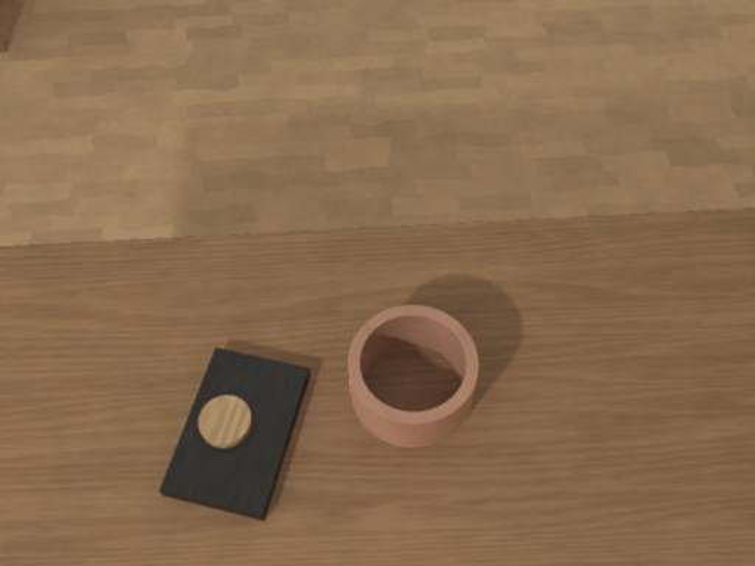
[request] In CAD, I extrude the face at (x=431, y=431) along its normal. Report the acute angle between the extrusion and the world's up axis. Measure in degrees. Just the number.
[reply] 90
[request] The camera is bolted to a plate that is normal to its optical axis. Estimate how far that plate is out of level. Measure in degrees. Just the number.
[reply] 31
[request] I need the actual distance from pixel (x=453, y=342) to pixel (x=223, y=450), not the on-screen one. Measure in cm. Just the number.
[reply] 18
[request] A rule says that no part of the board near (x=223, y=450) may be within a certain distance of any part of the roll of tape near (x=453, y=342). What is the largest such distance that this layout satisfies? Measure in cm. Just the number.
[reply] 3
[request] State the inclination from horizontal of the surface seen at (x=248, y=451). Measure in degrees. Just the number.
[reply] 0
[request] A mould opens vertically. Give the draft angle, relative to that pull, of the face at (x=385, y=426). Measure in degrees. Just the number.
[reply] 0
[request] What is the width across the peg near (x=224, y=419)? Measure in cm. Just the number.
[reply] 4
